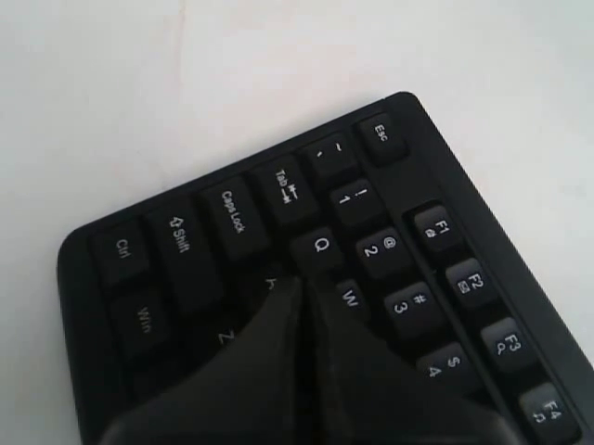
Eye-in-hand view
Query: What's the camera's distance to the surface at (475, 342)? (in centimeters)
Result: 13.2 centimeters
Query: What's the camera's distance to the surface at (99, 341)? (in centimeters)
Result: 14.3 centimeters
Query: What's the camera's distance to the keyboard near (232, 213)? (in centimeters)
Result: 15.2 centimeters
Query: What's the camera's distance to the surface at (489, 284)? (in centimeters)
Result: 13.8 centimeters
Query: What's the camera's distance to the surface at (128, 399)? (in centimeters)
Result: 13.5 centimeters
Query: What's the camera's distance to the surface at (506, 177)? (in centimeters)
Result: 17.6 centimeters
